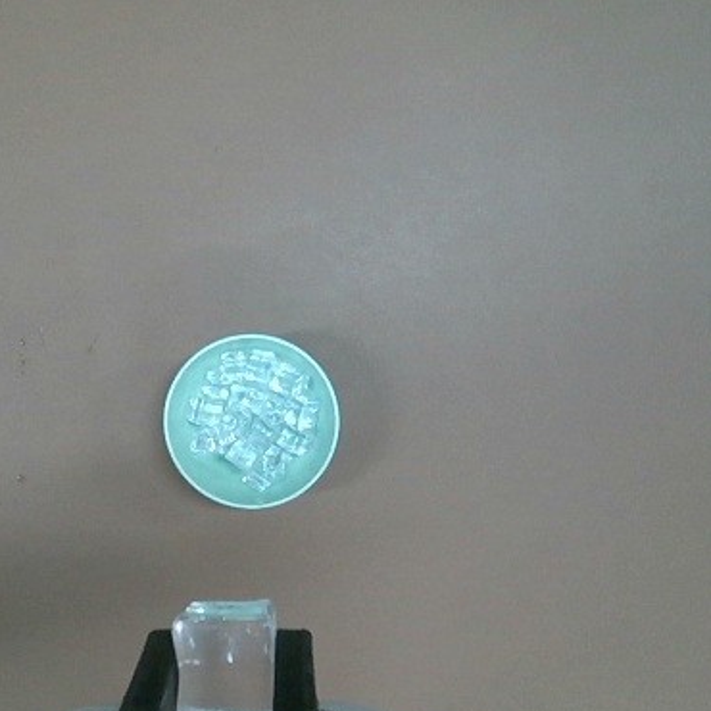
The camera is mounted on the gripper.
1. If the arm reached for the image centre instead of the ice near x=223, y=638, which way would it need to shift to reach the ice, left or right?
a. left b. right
a.
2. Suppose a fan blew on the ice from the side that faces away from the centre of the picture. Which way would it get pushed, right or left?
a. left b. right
b.
